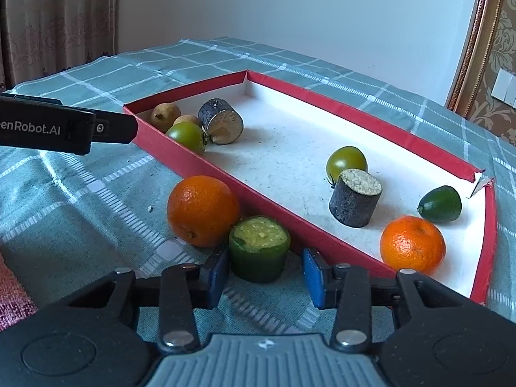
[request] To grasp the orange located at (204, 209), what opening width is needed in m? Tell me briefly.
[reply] Looks like 0.040 m.
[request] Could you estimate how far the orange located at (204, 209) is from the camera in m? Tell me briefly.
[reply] The orange located at (204, 209) sits about 0.155 m away.
